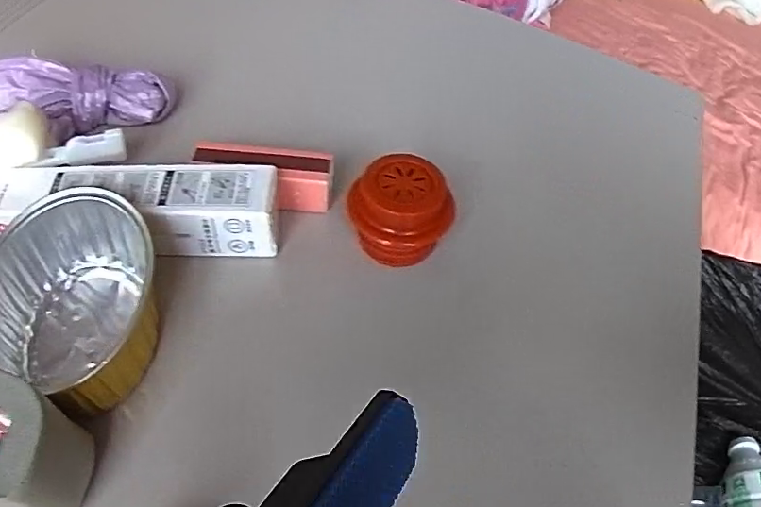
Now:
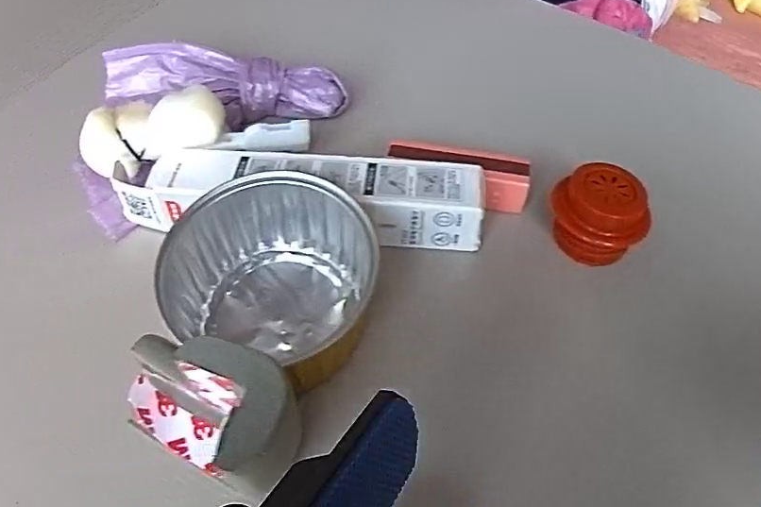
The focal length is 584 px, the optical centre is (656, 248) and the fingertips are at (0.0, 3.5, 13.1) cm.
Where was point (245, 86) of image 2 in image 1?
[76, 96]
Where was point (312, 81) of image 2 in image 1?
[136, 86]
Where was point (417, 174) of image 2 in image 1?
[210, 179]
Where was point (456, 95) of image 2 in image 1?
[283, 89]
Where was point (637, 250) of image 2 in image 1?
[445, 246]
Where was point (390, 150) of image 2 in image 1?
[195, 155]
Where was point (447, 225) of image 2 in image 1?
[238, 231]
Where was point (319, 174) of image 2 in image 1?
[117, 187]
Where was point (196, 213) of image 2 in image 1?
[11, 235]
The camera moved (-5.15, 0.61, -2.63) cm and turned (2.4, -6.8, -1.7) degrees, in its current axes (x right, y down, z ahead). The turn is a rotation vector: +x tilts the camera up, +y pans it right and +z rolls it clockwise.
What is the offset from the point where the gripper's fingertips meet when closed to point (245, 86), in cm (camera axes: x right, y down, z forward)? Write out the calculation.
Same point in image 1: (76, 96)
Lens distortion: too large to triangulate
Estimated depth: about 22.2 cm
Right of the camera: about -19.8 cm
Down from the camera: about -7.8 cm
From the fingertips = (right, down, depth) - fingertips = (-19.8, -7.8, 22.2) - (0.0, 3.5, 13.1) = (-19.8, -11.3, 9.1) cm
If I closed now, would that point be between the fingertips? no
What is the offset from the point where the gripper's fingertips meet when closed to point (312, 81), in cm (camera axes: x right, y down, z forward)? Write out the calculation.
Same point in image 1: (136, 86)
Lens distortion: too large to triangulate
Estimated depth: about 24.1 cm
Right of the camera: about -16.8 cm
Down from the camera: about -8.2 cm
From the fingertips = (right, down, depth) - fingertips = (-16.8, -8.2, 24.1) - (0.0, 3.5, 13.1) = (-16.8, -11.7, 11.0) cm
If I closed now, would that point be between the fingertips? no
